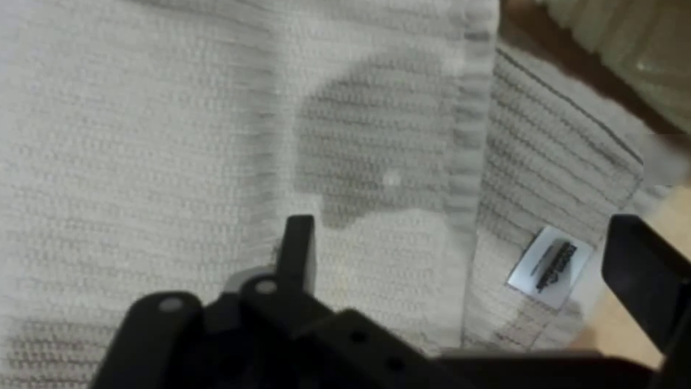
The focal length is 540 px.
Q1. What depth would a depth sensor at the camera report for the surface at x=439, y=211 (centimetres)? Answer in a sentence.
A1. The camera sees the surface at x=439, y=211 at a depth of 17.6 centimeters.

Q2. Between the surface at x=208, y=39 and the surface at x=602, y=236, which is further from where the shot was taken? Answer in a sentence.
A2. Of the surface at x=602, y=236 and the surface at x=208, y=39, the one with the larger depth is the surface at x=602, y=236.

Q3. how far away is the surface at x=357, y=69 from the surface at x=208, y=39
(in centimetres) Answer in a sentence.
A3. The segment joining the surface at x=208, y=39 and the surface at x=357, y=69 has a length of 4.6 centimeters.

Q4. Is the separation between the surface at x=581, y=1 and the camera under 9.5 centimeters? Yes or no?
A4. no

